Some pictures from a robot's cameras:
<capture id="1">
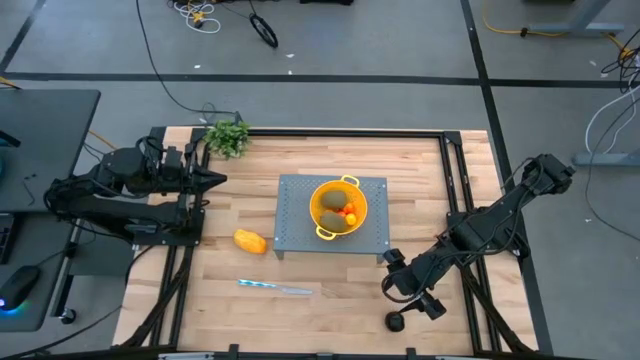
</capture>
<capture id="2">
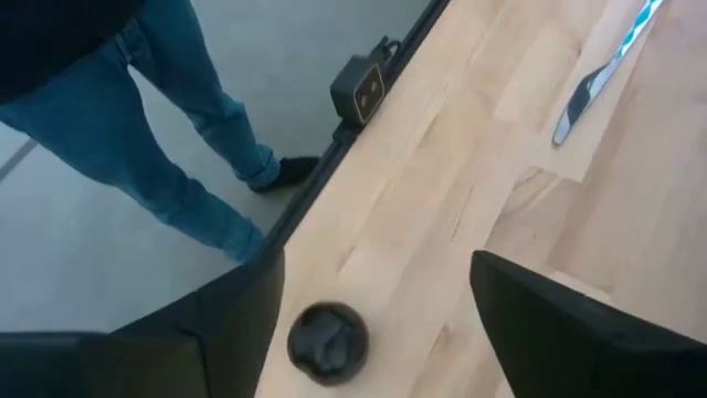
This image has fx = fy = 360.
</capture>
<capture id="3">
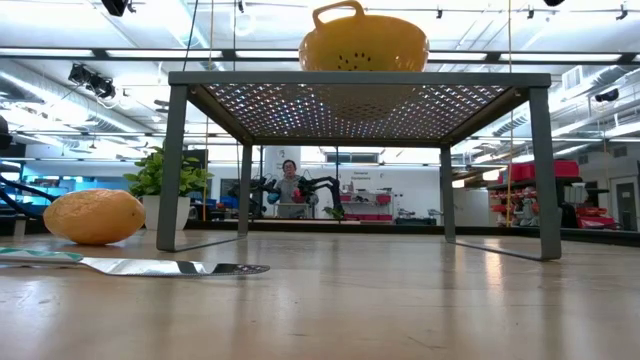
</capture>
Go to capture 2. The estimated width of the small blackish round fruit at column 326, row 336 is 0.053 m.
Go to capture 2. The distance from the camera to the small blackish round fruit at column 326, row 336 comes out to 0.238 m.
